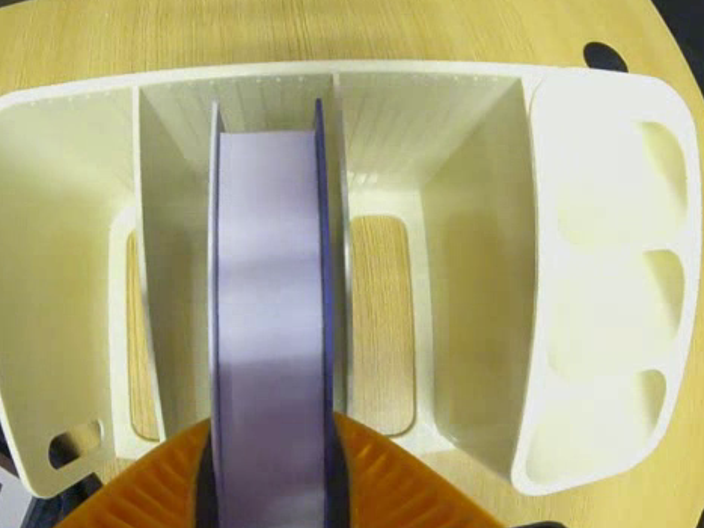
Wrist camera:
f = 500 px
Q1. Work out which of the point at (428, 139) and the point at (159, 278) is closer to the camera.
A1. the point at (159, 278)

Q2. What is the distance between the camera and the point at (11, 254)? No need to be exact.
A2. 202 mm

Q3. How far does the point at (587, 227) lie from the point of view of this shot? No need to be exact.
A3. 198 mm

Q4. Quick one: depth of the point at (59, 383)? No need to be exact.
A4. 247 mm

